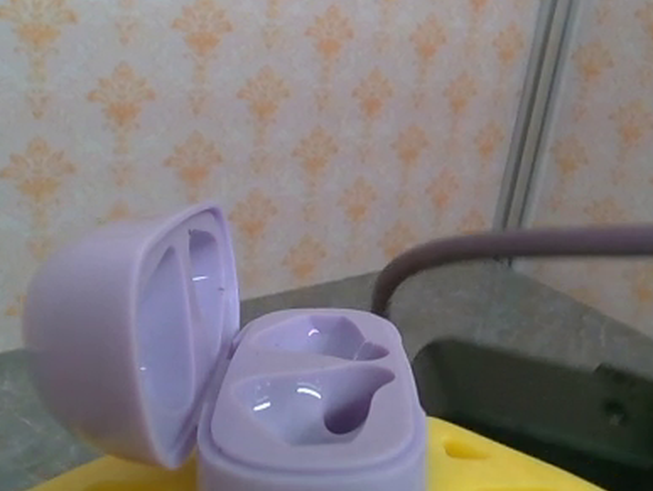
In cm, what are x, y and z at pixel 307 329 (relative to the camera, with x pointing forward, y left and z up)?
(8.3, 0.2, -1.0)

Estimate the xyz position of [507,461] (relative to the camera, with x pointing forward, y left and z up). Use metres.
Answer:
(0.075, -0.020, -0.024)

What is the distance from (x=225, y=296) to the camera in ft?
0.291

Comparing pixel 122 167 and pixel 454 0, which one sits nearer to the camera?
pixel 122 167

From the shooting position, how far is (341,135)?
0.721 m

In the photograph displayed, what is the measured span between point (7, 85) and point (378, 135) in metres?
0.400

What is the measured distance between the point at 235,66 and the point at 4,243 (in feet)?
0.838

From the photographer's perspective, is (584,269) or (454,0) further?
(584,269)

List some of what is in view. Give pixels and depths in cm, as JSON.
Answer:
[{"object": "case", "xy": [314, 469], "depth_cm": 5.2}]

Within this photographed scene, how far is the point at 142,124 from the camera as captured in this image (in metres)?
0.576

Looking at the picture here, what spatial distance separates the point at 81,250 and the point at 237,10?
57.4cm

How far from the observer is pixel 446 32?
2.490 feet

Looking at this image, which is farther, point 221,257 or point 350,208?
point 350,208

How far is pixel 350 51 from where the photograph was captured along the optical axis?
0.685 metres

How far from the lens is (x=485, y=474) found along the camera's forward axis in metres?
0.072

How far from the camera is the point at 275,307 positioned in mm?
711

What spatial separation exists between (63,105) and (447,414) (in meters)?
0.476

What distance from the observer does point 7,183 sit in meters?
0.525
